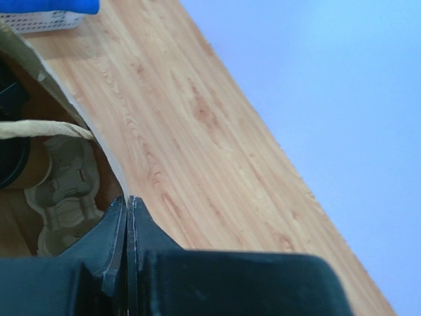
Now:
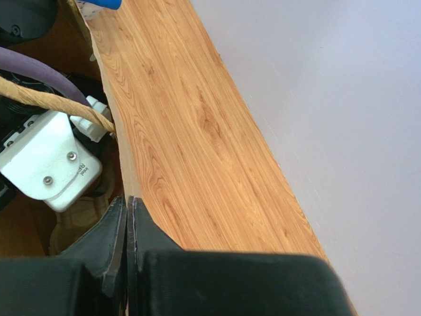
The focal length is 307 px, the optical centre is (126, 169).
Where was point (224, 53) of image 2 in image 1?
[215, 42]
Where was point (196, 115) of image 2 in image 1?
[190, 107]
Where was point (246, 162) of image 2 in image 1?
[246, 148]
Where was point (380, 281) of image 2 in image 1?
[399, 255]
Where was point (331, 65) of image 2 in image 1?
[320, 39]
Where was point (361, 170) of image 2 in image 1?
[365, 143]
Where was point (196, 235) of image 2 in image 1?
[199, 226]
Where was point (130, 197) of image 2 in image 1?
on the gripper
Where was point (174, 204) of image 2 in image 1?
[174, 197]
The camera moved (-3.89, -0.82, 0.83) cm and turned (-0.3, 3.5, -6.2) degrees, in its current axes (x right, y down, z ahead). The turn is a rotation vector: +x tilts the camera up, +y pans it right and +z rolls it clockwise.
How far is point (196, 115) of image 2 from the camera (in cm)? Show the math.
Same point in image 1: (190, 107)
Lens distortion: small
With the camera's turn undone = (190, 107) rotated by (0.3, -3.5, 6.2) degrees = (177, 112)
Shift in x = 177 − 196 = -19 px
Pixels from centre = 177 − 126 = 51 px
Depth = (focal length × move right − pixels from centre × move ahead) ÷ shift = (307 × (-3.89) − 51 × 0.83) ÷ (-19) = (-1194.23 − 42.33) ÷ (-19) = -1236.56 ÷ (-19) = 65.1 cm
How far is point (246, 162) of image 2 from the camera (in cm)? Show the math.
Same point in image 1: (246, 148)
Lens distortion: small
With the camera's turn undone = (246, 148) rotated by (0.3, -3.5, 6.2) degrees = (227, 159)
Shift in x = 227 − 246 = -19 px
Pixels from centre = 227 − 126 = 101 px
Depth = (focal length × move right − pixels from centre × move ahead) ÷ shift = (307 × (-3.89) − 101 × 0.83) ÷ (-19) = (-1194.23 − 83.83) ÷ (-19) = -1278.06 ÷ (-19) = 67.3 cm
